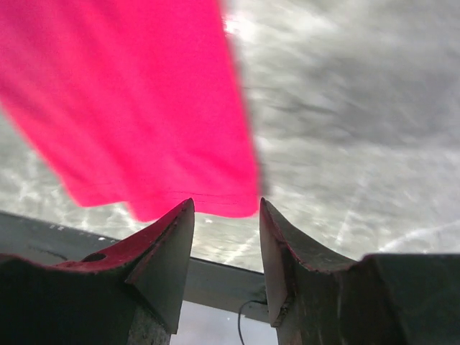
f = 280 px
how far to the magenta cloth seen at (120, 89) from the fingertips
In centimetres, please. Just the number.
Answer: 10.1
